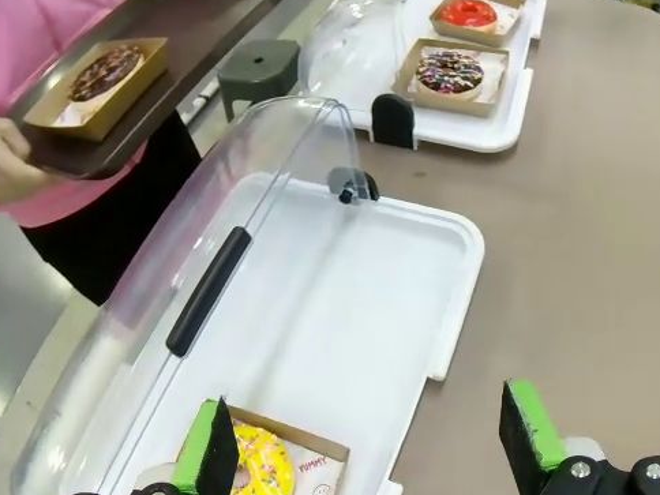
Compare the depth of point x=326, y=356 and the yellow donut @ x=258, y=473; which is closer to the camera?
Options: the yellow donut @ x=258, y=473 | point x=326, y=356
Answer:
the yellow donut @ x=258, y=473
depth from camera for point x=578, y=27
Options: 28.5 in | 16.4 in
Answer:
28.5 in
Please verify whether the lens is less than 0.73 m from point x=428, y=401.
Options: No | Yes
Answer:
Yes
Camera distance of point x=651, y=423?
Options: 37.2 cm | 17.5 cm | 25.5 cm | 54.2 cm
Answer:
37.2 cm
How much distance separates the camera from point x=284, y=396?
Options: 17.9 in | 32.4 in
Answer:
17.9 in
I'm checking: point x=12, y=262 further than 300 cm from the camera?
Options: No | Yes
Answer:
No
